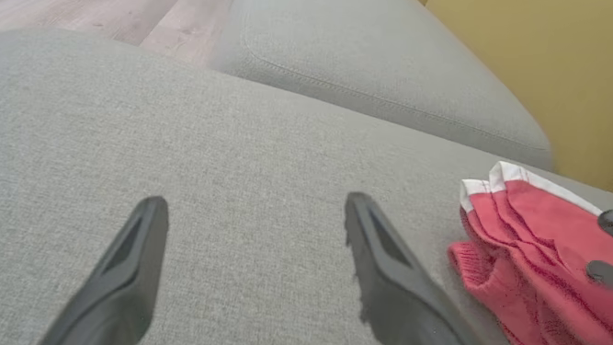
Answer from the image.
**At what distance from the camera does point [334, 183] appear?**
33.5cm.

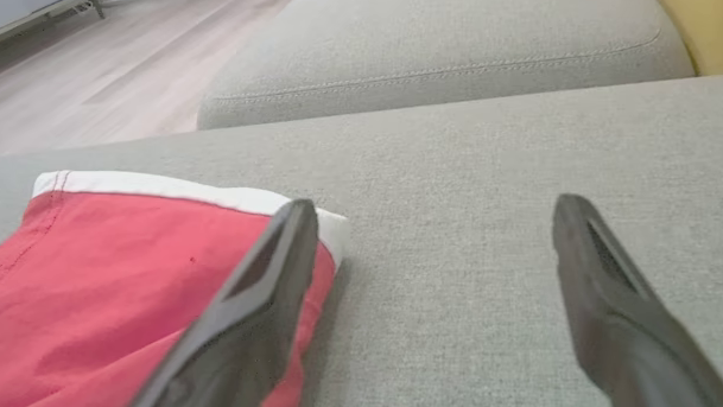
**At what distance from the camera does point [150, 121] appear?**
163.9cm.

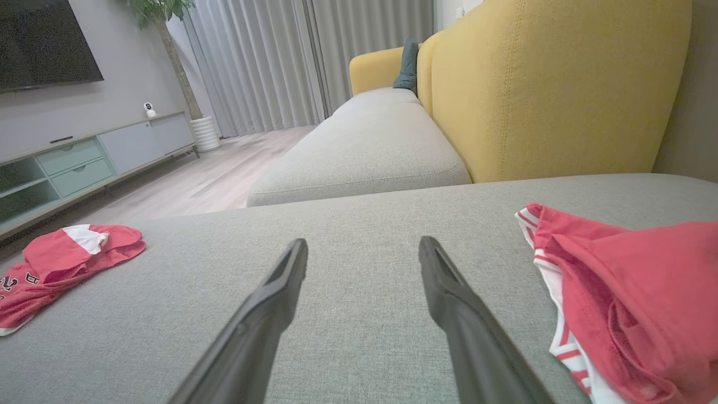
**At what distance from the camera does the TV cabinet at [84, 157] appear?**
184.8cm.

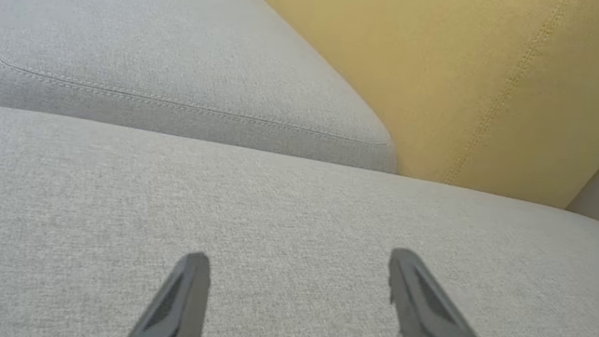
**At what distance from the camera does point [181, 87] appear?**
53.2cm.

